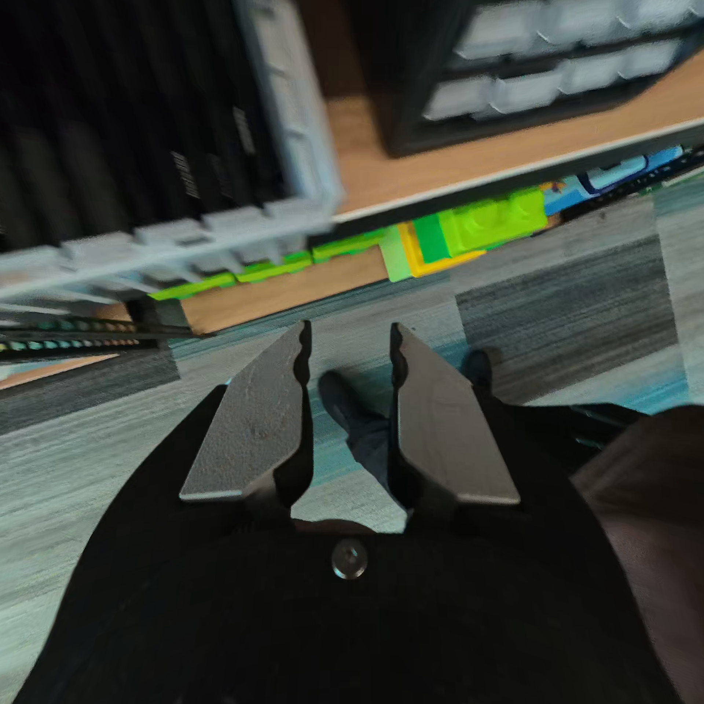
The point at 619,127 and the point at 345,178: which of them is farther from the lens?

point at 619,127

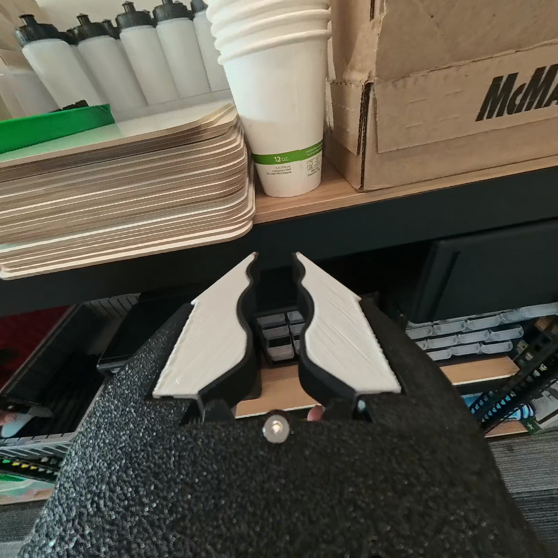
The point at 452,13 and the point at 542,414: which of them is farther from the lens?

point at 542,414

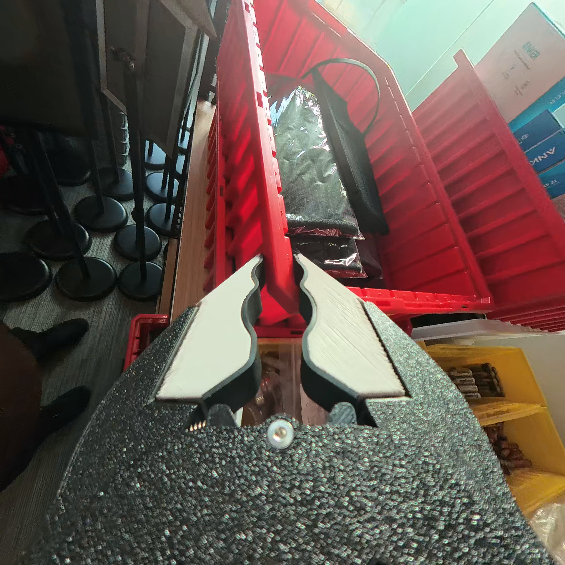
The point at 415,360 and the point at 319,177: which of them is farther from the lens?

point at 319,177

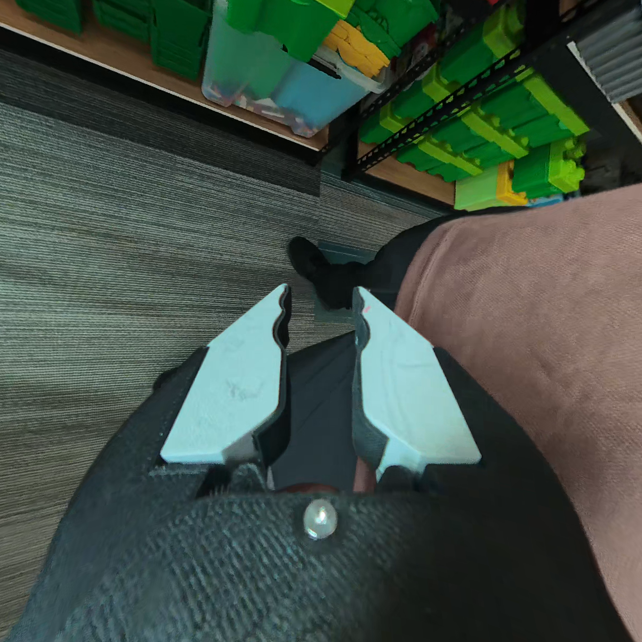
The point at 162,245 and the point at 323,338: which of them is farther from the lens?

point at 323,338

